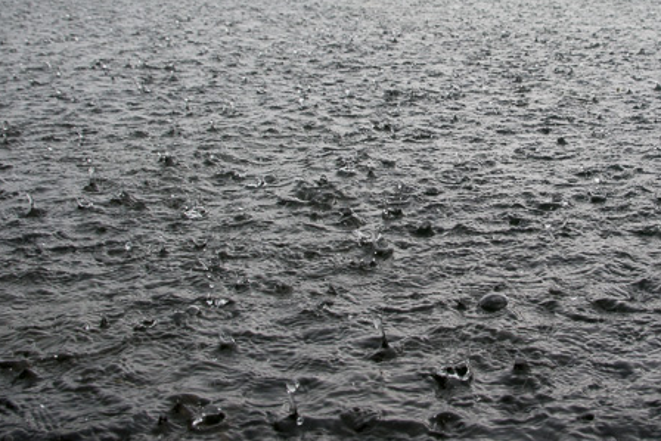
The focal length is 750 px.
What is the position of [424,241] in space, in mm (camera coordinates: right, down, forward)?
(843, 174, 6684)

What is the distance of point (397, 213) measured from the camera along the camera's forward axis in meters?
7.33

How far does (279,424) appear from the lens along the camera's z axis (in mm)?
4369

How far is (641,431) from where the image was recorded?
397 cm

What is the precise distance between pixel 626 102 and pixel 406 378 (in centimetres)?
812

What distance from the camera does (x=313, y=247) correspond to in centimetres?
672

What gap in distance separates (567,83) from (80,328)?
9623 mm

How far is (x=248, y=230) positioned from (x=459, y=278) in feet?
7.04

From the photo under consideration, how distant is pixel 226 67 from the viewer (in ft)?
51.7

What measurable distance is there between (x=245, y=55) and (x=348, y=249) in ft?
38.0

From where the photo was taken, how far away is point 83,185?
864 cm

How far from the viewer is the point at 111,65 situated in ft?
53.0

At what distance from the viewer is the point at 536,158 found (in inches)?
343

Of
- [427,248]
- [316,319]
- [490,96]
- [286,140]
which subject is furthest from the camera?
[490,96]

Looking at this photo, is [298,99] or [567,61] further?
[567,61]

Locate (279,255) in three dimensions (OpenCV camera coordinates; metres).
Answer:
(-0.39, 0.28, 6.58)

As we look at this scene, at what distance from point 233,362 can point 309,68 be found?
11057 millimetres

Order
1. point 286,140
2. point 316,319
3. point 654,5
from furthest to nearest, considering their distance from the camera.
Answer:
point 654,5 > point 286,140 > point 316,319

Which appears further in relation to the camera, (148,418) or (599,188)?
(599,188)

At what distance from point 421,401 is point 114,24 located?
21.5 m

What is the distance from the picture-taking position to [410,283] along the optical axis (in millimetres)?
5906

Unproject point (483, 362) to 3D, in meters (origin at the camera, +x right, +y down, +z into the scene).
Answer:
(0.97, 0.88, 4.77)

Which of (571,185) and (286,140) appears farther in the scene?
(286,140)
